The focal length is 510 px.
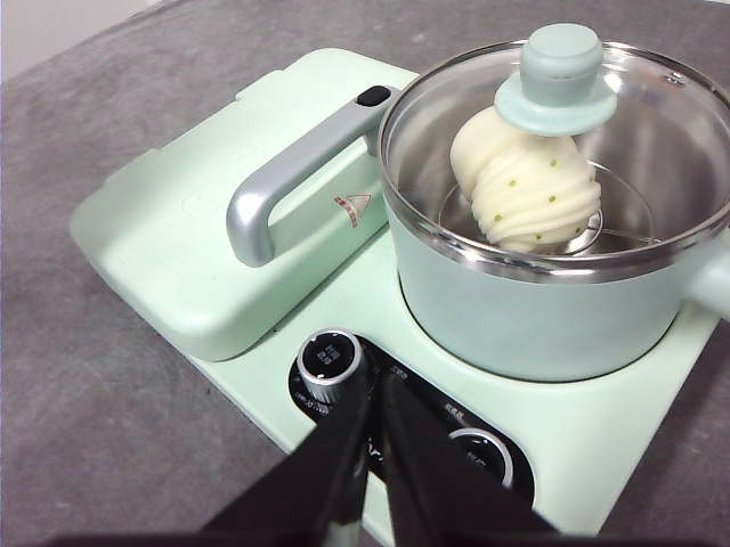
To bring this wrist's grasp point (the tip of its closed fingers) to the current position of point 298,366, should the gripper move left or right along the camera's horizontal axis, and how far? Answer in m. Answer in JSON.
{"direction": "left", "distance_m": 0.038}

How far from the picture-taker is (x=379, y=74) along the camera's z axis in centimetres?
39.1

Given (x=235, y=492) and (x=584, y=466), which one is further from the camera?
(x=235, y=492)

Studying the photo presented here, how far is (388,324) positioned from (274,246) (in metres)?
0.076

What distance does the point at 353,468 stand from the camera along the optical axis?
3.58 inches

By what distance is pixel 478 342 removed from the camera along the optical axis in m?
0.243

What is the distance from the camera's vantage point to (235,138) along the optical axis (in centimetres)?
36.4

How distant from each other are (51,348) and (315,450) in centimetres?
36.9

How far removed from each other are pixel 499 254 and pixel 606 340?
72mm

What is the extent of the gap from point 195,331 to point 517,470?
0.170m

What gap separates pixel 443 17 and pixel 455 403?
0.535m

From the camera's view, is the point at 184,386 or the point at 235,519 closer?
the point at 235,519

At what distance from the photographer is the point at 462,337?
248 mm

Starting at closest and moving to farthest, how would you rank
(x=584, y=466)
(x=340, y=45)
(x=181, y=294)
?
(x=584, y=466)
(x=181, y=294)
(x=340, y=45)

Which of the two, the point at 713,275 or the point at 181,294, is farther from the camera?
the point at 181,294

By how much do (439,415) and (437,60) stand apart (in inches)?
17.35

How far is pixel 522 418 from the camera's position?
0.795 ft

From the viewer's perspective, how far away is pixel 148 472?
1.009 ft

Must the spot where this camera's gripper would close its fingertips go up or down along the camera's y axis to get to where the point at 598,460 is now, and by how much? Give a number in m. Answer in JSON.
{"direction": "down", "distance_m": 0.053}

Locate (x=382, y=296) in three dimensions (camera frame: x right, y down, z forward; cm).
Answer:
(0.5, 1.5, 29.9)

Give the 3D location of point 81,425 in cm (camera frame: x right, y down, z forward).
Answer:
(-18.9, 9.9, 33.3)

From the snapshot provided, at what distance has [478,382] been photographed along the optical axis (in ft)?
0.842

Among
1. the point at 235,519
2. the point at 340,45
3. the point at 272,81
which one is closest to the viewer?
the point at 235,519

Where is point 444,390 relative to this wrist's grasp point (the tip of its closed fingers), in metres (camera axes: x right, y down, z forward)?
(0.034, 0.030, 0.134)

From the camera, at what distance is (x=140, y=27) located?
0.731 meters

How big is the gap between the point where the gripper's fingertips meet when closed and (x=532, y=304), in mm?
104

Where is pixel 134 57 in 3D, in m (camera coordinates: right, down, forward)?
(-0.312, -0.279, 0.672)
